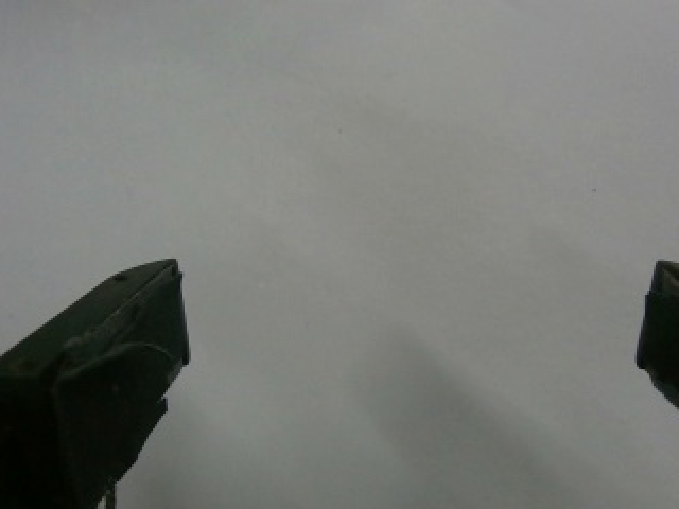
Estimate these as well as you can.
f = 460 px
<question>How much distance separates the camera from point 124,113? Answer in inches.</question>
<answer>7.8 in</answer>
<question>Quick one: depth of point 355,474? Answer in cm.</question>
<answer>13.6 cm</answer>
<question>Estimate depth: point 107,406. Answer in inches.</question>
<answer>2.6 in</answer>
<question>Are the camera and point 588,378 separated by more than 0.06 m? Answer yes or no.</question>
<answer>yes</answer>
